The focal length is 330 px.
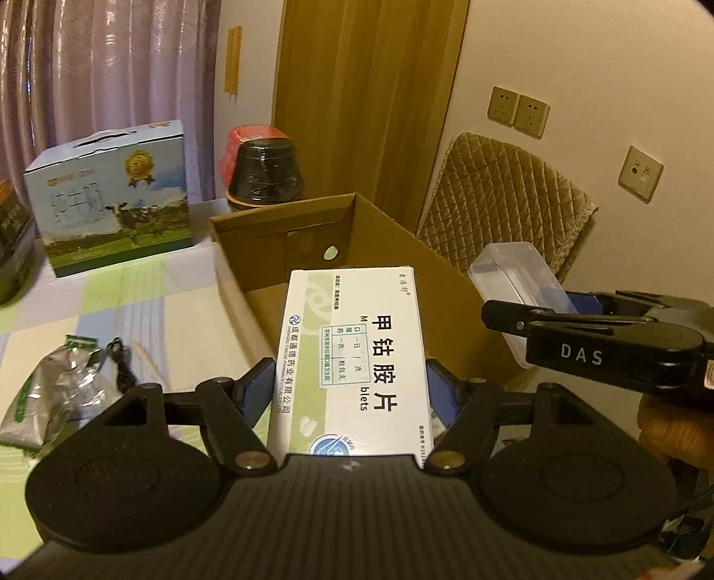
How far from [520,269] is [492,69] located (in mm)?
735

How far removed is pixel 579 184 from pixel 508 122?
0.773 feet

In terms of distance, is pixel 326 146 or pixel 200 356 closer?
pixel 200 356

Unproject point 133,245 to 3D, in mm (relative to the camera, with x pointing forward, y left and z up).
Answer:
(459, 356, 64)

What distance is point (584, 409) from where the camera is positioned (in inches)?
2.73

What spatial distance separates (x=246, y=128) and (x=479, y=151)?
1.767 ft

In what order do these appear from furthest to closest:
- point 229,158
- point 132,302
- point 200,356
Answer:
point 229,158, point 132,302, point 200,356

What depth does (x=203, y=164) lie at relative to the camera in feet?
4.26

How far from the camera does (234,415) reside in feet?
0.25

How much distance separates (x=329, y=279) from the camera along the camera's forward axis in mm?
176

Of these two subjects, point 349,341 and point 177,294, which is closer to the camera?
point 349,341

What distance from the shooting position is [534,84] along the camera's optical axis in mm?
582

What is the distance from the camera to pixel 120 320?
37.7cm

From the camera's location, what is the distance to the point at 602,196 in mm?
531

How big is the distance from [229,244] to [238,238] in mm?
13

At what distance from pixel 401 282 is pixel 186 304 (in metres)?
0.36

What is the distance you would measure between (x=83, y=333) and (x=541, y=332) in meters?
0.50

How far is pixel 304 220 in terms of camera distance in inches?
17.10

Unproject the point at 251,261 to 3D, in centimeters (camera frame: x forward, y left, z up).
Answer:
(42.8, 13.2, 3.1)

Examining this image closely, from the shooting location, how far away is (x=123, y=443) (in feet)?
0.18

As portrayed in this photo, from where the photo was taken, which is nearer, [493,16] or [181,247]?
[181,247]

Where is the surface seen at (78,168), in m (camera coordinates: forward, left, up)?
(0.335, 0.391, 0.166)

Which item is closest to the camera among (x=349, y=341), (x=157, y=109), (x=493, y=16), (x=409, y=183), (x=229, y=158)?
(x=349, y=341)
